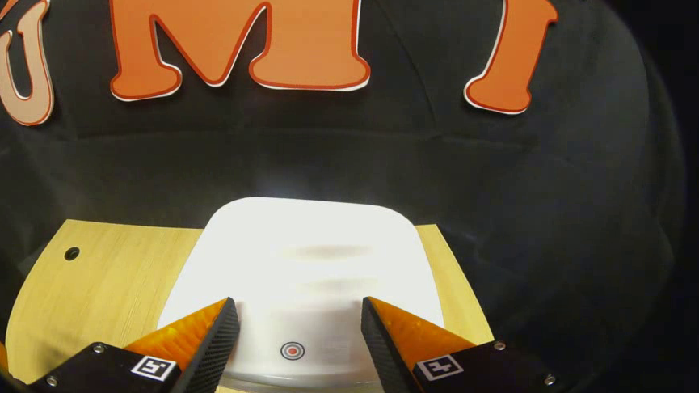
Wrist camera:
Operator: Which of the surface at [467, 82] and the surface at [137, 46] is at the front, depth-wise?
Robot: The surface at [137, 46]
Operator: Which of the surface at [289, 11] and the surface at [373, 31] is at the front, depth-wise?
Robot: The surface at [289, 11]
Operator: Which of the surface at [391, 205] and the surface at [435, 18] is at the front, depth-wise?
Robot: The surface at [435, 18]
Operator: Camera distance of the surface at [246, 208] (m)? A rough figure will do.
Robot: 0.24 m
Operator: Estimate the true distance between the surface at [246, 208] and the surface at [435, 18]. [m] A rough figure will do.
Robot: 0.33 m
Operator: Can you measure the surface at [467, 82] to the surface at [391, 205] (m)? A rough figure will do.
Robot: 0.30 m
